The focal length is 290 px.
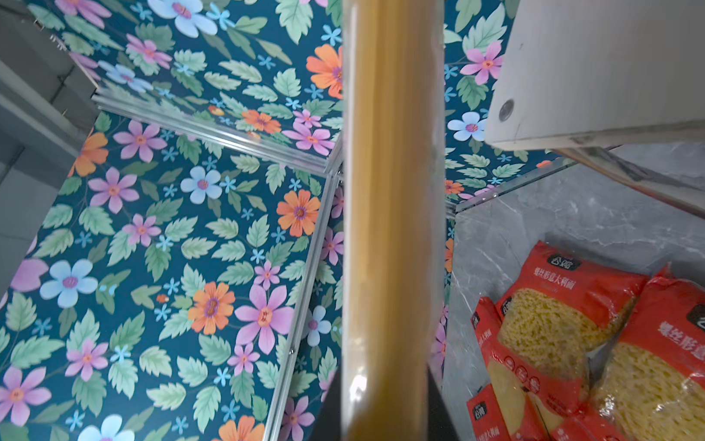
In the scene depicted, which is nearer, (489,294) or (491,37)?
(491,37)

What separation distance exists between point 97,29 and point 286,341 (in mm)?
666

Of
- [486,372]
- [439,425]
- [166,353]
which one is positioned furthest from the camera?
[166,353]

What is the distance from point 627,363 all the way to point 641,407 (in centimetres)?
4.2

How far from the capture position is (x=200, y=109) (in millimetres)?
685

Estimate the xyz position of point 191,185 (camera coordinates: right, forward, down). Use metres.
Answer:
(-0.387, 0.741, -0.083)

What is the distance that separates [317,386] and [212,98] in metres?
0.661

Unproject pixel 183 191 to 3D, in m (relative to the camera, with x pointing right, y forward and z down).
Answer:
(-0.400, 0.734, -0.067)

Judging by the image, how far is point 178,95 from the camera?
2.115 feet

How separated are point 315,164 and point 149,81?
387mm

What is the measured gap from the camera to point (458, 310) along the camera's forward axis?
0.738m

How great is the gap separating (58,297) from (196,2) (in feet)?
1.994

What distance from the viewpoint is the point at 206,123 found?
0.737 m

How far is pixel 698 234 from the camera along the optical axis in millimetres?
312

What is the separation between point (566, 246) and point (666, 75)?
0.477 meters

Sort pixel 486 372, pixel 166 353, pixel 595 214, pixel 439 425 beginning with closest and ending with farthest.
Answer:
pixel 439 425 → pixel 595 214 → pixel 486 372 → pixel 166 353

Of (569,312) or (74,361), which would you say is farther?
(74,361)

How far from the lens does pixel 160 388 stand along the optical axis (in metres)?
0.660

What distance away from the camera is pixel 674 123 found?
0.289ft

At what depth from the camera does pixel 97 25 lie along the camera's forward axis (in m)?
0.494

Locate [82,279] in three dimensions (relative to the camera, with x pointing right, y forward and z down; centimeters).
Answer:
(-54.9, 65.9, 11.0)

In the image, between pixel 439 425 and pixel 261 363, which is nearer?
pixel 439 425

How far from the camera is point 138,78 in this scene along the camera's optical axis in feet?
2.018
